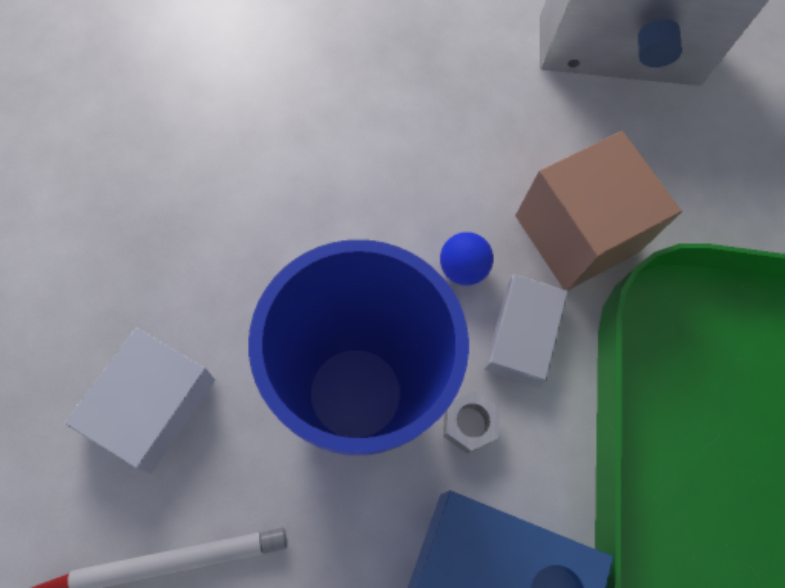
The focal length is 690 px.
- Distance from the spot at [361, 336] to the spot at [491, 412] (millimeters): 75
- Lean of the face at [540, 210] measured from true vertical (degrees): 0
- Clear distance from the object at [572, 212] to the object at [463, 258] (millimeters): 29
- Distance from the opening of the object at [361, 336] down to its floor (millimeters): 99
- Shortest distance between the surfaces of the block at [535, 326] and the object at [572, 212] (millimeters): 5
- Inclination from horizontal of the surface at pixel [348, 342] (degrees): 79
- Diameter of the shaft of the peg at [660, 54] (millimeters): 23
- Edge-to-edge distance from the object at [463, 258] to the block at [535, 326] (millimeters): 12
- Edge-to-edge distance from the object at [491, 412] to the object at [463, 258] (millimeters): 56
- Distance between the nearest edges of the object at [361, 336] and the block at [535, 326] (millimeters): 38
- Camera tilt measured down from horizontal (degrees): 70
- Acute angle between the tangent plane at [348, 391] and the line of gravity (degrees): 90
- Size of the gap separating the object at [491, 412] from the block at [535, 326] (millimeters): 16
